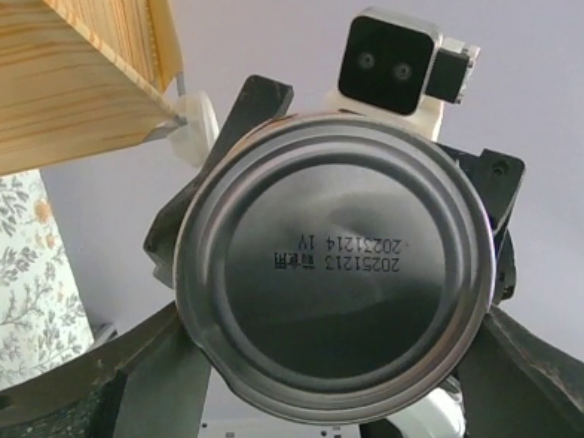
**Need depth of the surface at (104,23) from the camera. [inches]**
8.8 in

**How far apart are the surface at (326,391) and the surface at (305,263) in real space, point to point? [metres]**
0.027 m

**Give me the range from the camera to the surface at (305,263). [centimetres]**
11.7 cm

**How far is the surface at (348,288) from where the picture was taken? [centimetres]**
11.7 cm

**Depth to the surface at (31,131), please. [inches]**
9.4 in

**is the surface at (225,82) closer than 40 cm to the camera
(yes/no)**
no

